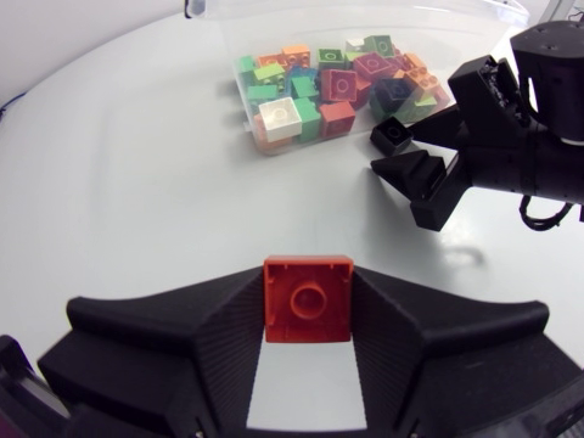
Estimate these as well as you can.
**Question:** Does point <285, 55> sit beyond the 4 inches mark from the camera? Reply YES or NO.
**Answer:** YES

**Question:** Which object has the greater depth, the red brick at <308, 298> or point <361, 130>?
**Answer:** Point <361, 130>, it's more distant.

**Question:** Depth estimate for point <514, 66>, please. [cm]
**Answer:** Maybe 36.1 centimetres.

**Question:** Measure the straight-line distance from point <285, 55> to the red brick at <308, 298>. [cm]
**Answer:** ~14.6 centimetres

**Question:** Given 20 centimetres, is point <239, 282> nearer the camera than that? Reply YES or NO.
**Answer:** YES

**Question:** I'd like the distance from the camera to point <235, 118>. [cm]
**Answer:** About 28.6 centimetres from the camera.

